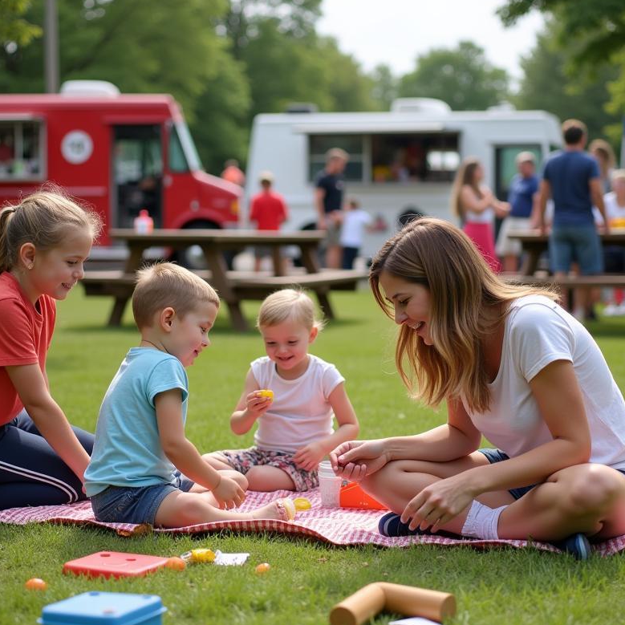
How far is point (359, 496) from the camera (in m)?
4.69
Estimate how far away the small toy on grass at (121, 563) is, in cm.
348.2
